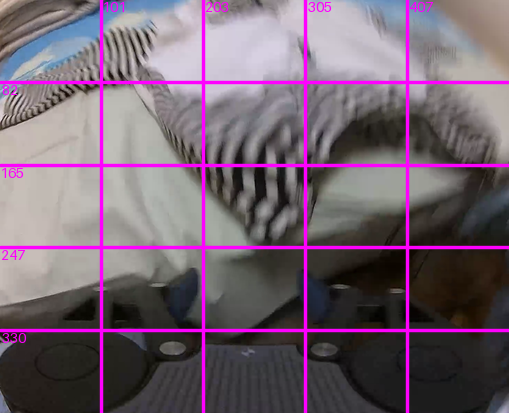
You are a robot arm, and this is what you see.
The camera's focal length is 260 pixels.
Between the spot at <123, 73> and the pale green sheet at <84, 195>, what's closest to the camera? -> the pale green sheet at <84, 195>
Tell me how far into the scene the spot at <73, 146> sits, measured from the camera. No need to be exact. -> 277 millimetres
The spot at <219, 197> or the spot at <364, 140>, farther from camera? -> the spot at <364, 140>
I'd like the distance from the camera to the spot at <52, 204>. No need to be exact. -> 236 millimetres
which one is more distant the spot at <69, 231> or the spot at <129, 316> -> the spot at <69, 231>
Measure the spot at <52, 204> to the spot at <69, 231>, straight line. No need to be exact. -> 52 millimetres
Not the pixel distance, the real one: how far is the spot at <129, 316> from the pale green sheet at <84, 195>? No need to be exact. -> 228 millimetres
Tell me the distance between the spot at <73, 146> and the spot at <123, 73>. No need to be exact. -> 152 millimetres
